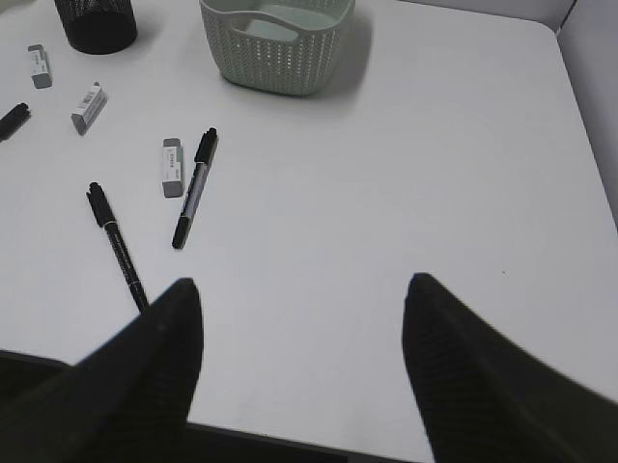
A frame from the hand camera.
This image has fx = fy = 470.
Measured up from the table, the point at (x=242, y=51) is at 0.053 m.
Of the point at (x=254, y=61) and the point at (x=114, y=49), the point at (x=254, y=61) is higher.
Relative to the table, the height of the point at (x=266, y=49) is 0.062 m.
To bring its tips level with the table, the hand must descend 0.221 m.
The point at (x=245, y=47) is 0.059 m above the table.
